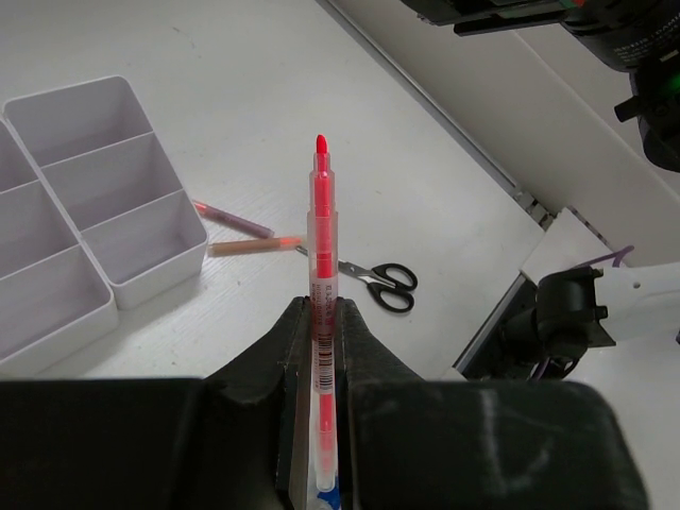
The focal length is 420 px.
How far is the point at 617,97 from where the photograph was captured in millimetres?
567

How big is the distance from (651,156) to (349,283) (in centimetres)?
32.7

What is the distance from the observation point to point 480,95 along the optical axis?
688mm

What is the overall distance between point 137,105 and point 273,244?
194 mm

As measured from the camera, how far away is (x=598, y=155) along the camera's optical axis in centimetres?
62.5

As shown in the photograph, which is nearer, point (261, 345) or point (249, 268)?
point (261, 345)

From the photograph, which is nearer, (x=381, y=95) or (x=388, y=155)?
(x=388, y=155)

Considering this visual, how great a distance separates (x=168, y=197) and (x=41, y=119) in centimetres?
11.0

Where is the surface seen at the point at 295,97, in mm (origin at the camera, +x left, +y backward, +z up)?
(68, -595, 235)

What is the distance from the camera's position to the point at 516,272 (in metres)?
0.606

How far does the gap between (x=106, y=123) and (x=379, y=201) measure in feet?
1.092

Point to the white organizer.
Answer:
(101, 218)

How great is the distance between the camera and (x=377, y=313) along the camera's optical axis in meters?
0.495

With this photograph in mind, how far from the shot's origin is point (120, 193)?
1.309ft

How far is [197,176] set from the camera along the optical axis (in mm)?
486

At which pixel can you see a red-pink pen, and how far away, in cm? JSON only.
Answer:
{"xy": [320, 238], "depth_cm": 13.2}

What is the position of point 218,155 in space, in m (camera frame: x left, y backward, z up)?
(0.153, -0.508, 0.129)

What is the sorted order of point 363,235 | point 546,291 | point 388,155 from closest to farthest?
point 546,291 → point 363,235 → point 388,155

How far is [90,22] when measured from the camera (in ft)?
1.708
